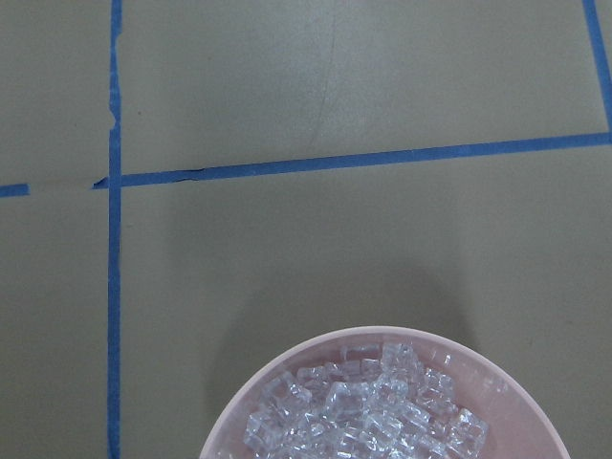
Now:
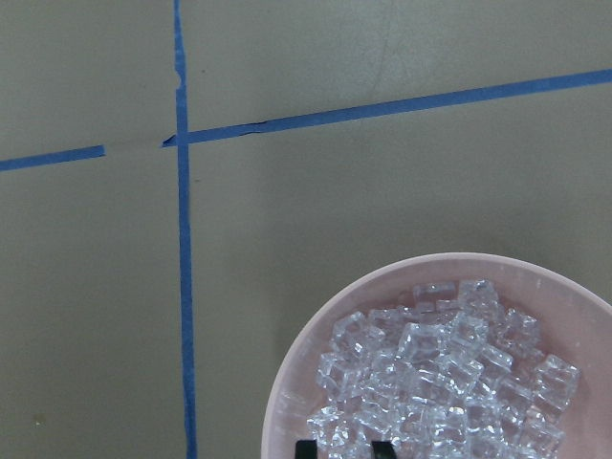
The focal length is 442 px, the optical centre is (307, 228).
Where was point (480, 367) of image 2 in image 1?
[400, 426]
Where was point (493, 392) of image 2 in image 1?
[411, 447]
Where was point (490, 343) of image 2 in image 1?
[410, 401]
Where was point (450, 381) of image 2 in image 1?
[372, 438]
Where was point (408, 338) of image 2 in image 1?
[334, 397]
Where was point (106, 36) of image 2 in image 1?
[35, 68]
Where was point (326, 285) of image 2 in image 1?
[258, 336]
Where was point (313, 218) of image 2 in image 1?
[247, 268]
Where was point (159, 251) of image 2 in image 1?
[85, 298]
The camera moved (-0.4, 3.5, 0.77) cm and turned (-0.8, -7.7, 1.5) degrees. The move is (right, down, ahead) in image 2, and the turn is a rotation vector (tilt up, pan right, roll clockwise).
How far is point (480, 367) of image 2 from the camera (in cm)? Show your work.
In image 1: (400, 426)
Lens distortion: small
Corrected for the turn = (400, 426) rotated by (0.8, 7.7, -1.5) degrees = (469, 423)
Shift in y = 423 - 367 = 56 px
Pixels from centre = 423 - 228 = 195 px
Depth = (focal length * move down - pixels from centre * move ahead) / shift = (442 * 3.5 - 195 * 0.77) / 56 = (1547 - 150.15) / 56 = 1396.85 / 56 = 24.9 cm
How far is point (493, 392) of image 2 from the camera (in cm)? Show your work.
In image 1: (411, 447)
Lens distortion: small
Corrected for the turn = (411, 447) rotated by (0.8, 7.7, -1.5) degrees = (481, 445)
Shift in y = 445 - 392 = 53 px
Pixels from centre = 445 - 228 = 217 px
Depth = (focal length * move down - pixels from centre * move ahead) / shift = (442 * 3.5 - 217 * 0.77) / 53 = (1547 - 167.09) / 53 = 1379.91 / 53 = 26.0 cm
